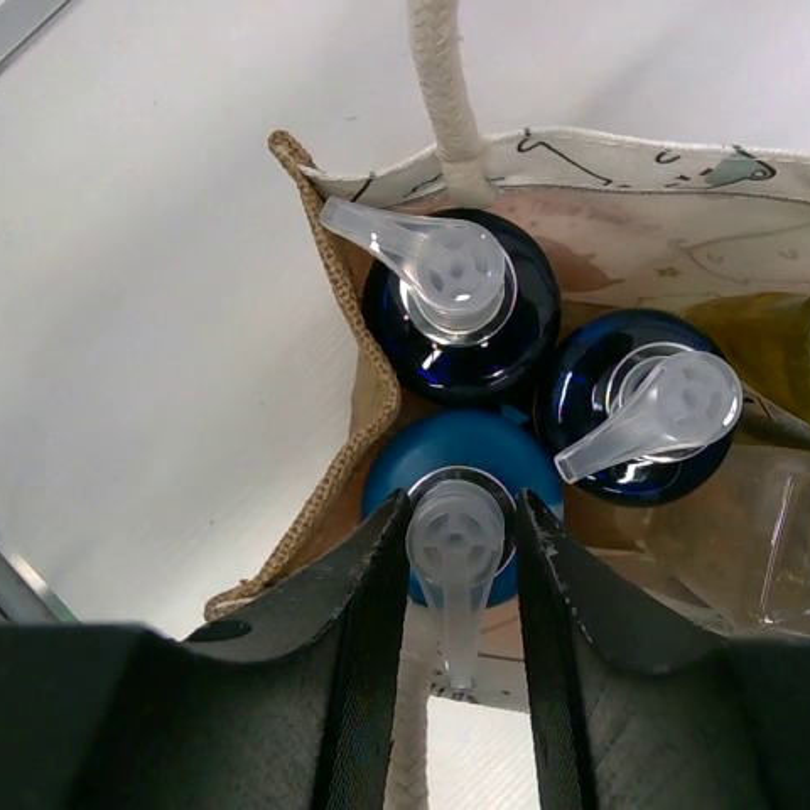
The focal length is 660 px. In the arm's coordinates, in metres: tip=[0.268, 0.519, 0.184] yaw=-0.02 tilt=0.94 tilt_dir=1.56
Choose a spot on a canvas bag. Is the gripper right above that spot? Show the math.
Canvas bag: pixel (328, 483)
Spot straight below the gripper: (461, 500)
Offset right in the image ≈ -0.032 m
Offset up in the image ≈ 0.002 m
Image right, in the arm's axes = (cos(yaw), sin(yaw)) = (cos(-0.02), sin(-0.02)) = (1.000, -0.020)
Image up, in the arm's axes = (-sin(yaw), cos(yaw)) = (0.020, 1.000)
Move = offset right · image right + offset up · image up = -0.032 · (1.000, -0.020) + 0.002 · (0.020, 1.000) = (-0.032, 0.003) m
New position = tip + move = (0.268, 0.519) + (-0.032, 0.003) = (0.236, 0.522) m
Distance to move = √((-0.032)² + 0.003²) = 0.032 m
Lined up (within 0.02 m)? 0.032 ≥ 0.02, so no
